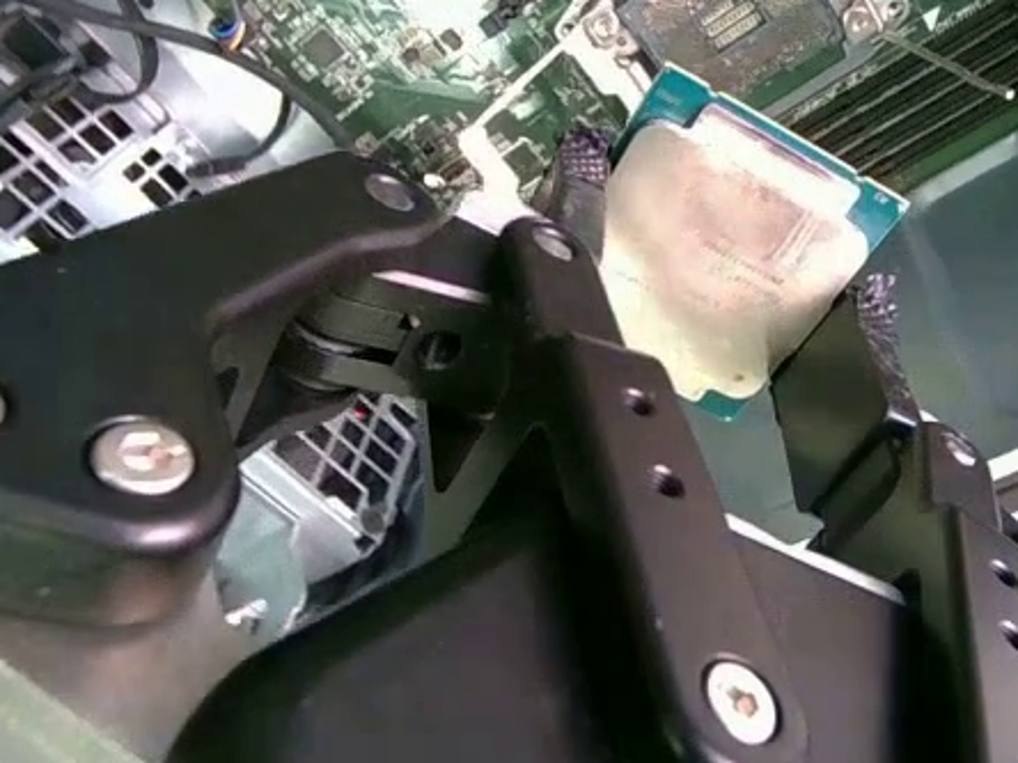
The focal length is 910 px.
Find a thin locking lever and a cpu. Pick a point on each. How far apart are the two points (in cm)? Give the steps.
Thin locking lever: pixel (964, 74), depth ≈ 31.1 cm
Cpu: pixel (732, 253), depth ≈ 14.4 cm
Gap in the image plane ≈ 12.2 cm
Depth gap = 31.1 - 14.4 = 16.7 cm
Total distance = √(gap in the image plane² + depth gap²) = √(12.2² + 16.7²) = 20.7 cm
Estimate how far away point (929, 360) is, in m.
0.27
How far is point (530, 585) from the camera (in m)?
0.07
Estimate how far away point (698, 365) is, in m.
0.16
